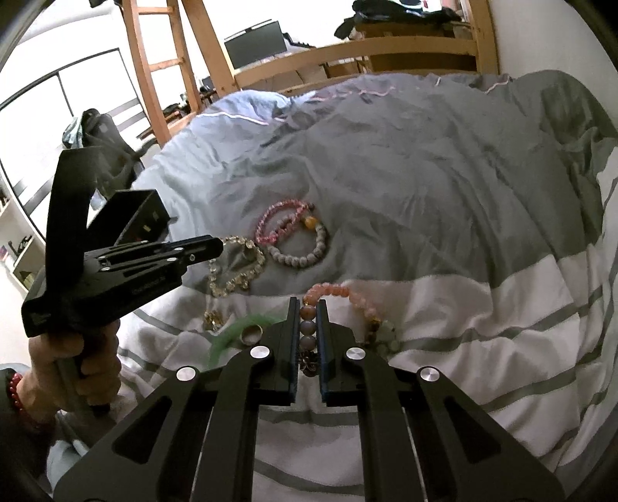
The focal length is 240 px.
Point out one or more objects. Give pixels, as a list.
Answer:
- green bangle (240, 328)

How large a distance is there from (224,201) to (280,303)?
17.3 cm

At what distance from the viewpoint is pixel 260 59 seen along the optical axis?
1.451 m

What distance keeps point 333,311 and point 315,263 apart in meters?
0.080

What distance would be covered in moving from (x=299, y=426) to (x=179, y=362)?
0.362 ft

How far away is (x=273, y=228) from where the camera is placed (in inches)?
10.07

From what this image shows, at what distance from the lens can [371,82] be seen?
49.9cm

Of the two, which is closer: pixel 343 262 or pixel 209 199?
pixel 343 262

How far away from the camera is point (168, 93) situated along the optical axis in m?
1.790

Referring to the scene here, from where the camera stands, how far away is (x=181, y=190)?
366 mm

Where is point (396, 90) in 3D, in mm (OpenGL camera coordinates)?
(208, 380, -450)

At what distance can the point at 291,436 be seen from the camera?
0.118 metres

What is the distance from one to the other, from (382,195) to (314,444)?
0.213 meters

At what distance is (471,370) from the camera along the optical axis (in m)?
0.109

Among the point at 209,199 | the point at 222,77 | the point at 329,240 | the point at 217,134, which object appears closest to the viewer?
the point at 329,240

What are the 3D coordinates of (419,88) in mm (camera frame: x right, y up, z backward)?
(263, 384, -430)

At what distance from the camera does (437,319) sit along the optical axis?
13.5cm

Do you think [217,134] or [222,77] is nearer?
[217,134]
